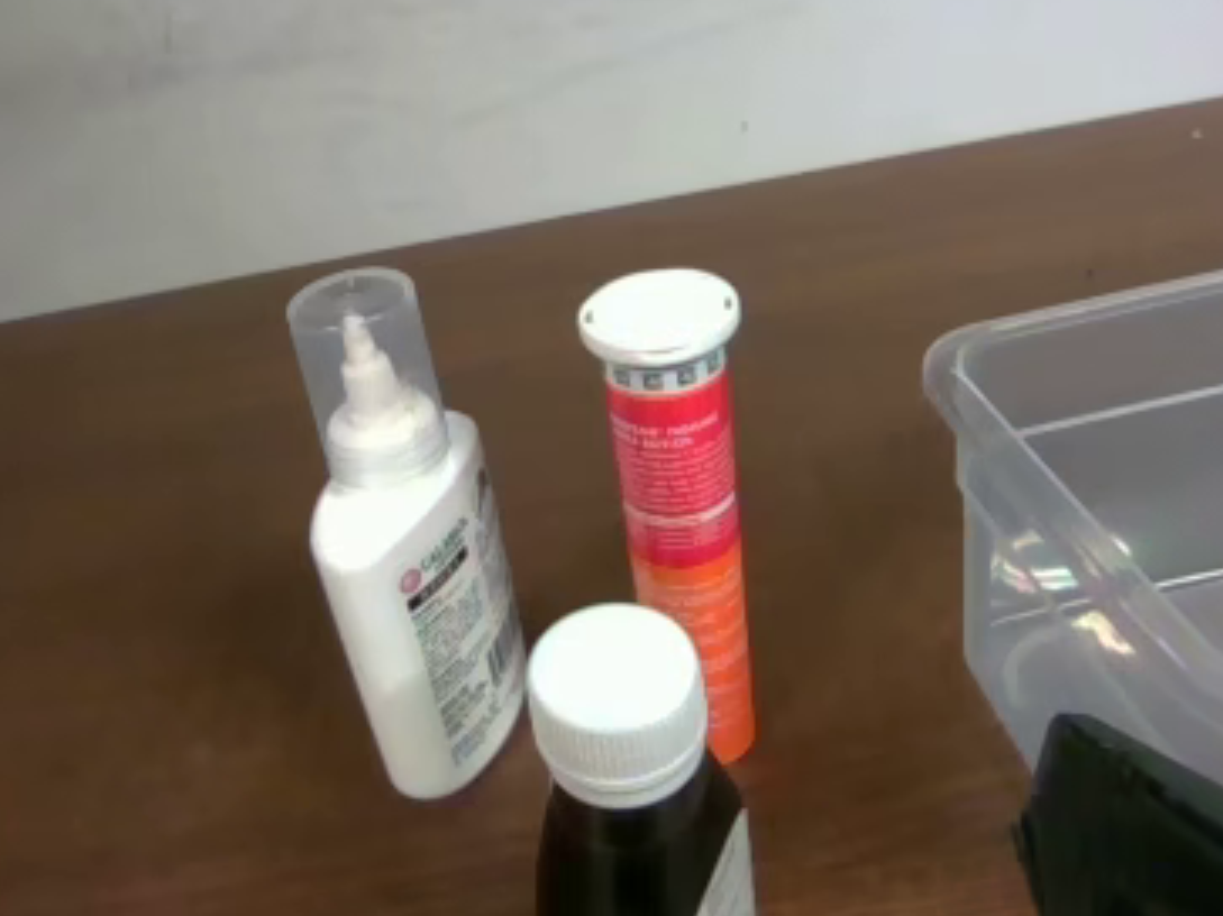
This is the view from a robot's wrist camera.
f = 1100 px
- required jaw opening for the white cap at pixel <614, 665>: 2.9 cm
